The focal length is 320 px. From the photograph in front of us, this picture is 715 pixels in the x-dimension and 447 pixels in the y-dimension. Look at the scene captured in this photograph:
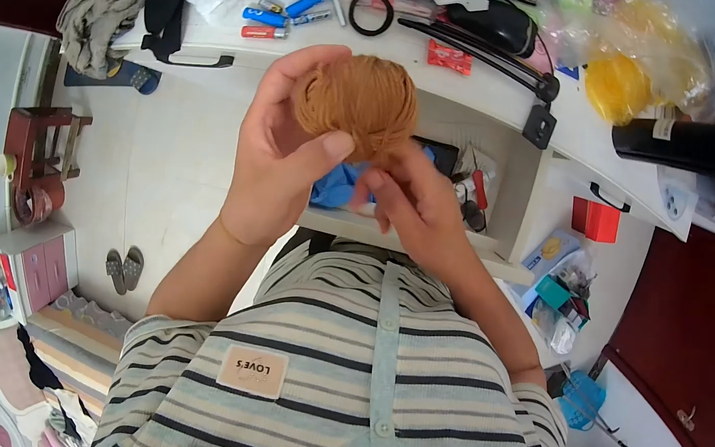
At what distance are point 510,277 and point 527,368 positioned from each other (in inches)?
5.10

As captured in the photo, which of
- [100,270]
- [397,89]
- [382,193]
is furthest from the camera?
[100,270]

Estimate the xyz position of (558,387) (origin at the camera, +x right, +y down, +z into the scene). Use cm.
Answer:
(132.6, 100.6, 150.7)

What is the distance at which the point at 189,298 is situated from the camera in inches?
9.98

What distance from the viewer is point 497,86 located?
0.30m

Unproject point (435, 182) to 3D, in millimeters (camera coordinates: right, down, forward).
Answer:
(55, -29, 215)

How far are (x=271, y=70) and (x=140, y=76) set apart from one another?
140.3 cm

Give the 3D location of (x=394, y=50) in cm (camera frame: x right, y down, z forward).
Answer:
(4.2, -18.1, 29.2)

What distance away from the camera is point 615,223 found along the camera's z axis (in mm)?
1161

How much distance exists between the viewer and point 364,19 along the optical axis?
27.3 centimetres

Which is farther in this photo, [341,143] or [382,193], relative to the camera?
[382,193]

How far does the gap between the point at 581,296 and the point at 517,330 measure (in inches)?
44.83

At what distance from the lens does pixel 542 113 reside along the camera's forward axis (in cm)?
29.9

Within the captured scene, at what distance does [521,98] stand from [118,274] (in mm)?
1820

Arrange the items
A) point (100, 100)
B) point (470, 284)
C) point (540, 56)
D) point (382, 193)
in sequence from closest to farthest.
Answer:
point (382, 193), point (470, 284), point (540, 56), point (100, 100)

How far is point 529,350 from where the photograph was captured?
0.30 meters

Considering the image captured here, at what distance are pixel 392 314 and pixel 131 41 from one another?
424 mm

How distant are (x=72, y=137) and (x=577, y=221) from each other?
8.450ft

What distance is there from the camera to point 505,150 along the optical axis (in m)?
0.47

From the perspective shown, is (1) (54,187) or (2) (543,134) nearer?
(2) (543,134)

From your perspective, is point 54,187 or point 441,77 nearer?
point 441,77

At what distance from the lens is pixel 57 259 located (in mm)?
1135

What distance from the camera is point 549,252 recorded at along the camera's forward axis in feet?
4.43
